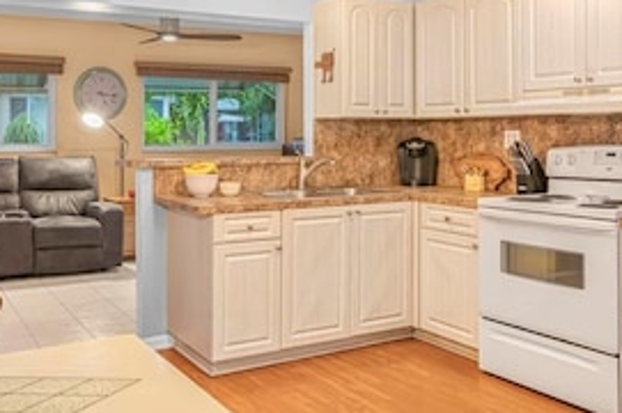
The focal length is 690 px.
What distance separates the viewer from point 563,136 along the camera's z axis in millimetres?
4045

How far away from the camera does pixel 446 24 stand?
4.27 m

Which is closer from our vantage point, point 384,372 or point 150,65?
point 384,372

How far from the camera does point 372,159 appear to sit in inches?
188

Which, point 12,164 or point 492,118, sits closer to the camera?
point 492,118

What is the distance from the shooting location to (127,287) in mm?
5671

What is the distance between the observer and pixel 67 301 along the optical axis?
17.1 feet

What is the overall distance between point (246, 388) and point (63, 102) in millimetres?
4802

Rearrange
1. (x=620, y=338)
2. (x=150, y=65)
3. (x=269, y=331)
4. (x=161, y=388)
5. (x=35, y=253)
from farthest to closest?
(x=150, y=65), (x=35, y=253), (x=269, y=331), (x=620, y=338), (x=161, y=388)

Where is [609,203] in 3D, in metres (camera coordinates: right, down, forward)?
(1.41, -0.04, 3.48)

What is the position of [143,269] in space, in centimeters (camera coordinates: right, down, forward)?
(-101, 37, 406)

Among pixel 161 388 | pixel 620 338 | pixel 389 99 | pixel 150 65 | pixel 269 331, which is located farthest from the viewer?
pixel 150 65

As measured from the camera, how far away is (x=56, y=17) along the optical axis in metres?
6.95

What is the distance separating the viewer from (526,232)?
3481 millimetres

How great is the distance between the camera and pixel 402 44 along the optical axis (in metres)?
4.47

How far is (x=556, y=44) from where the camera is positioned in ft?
12.1

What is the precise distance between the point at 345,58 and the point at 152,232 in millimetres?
1600

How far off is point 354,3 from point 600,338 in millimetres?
2324

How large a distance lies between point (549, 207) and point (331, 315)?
1.32 metres

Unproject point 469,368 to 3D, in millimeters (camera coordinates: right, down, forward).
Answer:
(823, 842, 3883)

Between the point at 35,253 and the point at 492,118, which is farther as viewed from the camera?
the point at 35,253

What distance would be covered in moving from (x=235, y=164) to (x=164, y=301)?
94cm

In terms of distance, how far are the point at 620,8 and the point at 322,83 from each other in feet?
5.78
